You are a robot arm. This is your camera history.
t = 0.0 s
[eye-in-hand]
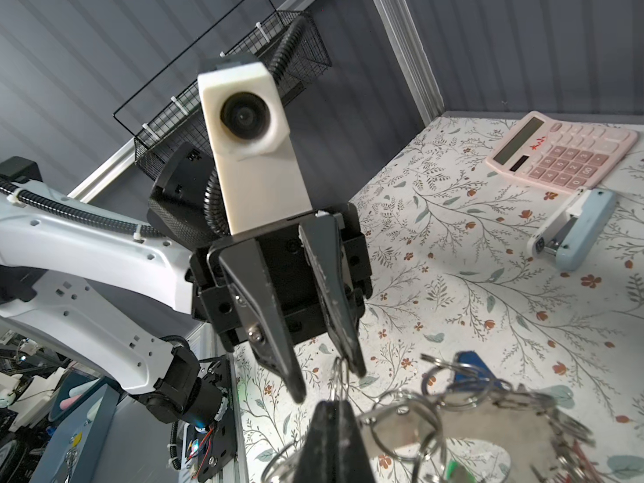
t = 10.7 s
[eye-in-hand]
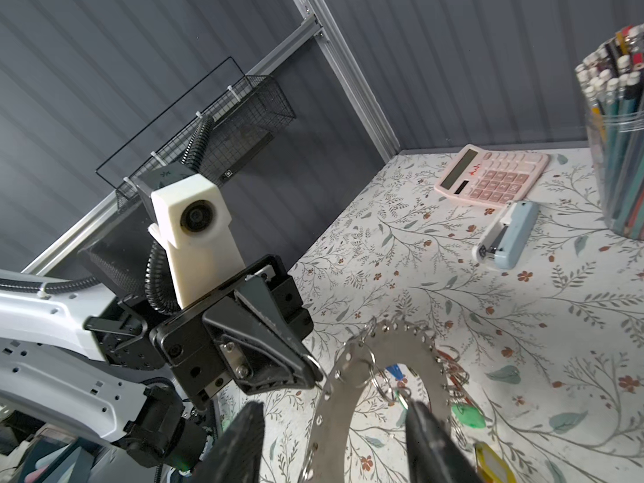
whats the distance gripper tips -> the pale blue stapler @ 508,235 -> approx. 38.7 cm
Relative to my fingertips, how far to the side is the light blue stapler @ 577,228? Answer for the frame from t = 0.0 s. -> 27.6 cm right
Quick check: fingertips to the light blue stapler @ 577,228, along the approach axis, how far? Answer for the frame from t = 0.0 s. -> approx. 24.0 cm
